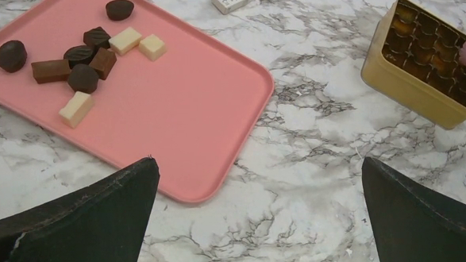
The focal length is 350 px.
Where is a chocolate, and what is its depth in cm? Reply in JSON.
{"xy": [11, 53], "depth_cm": 36.9}
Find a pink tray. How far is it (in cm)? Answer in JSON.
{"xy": [179, 105], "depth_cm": 42.6}
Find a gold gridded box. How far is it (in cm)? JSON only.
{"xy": [414, 70], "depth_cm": 53.8}
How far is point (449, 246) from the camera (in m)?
0.076
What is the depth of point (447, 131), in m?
0.561
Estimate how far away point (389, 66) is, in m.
0.510
